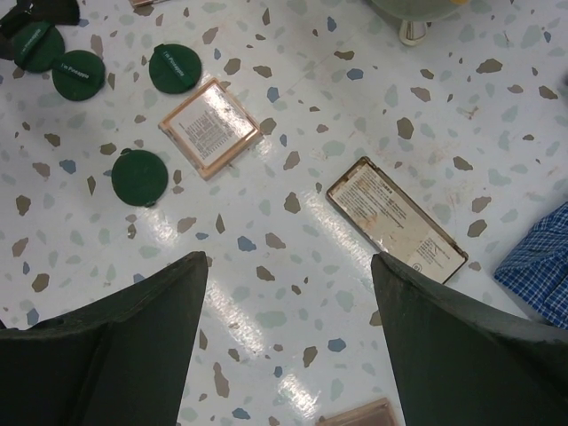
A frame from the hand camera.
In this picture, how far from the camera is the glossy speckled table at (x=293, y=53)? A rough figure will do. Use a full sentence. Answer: In this image, the depth of the glossy speckled table at (x=293, y=53) is roughly 34 centimetres.
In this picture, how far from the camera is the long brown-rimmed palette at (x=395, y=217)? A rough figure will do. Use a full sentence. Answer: In this image, the depth of the long brown-rimmed palette at (x=395, y=217) is roughly 31 centimetres.
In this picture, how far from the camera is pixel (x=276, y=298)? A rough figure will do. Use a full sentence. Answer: In this image, the depth of pixel (x=276, y=298) is roughly 32 centimetres.
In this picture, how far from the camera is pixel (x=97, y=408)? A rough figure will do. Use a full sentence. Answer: In this image, the depth of pixel (x=97, y=408) is roughly 7 centimetres.
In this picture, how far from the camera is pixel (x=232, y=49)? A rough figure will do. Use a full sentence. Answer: In this image, the depth of pixel (x=232, y=49) is roughly 34 centimetres.
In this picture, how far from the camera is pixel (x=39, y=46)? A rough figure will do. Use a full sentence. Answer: In this image, the depth of pixel (x=39, y=46) is roughly 34 centimetres.
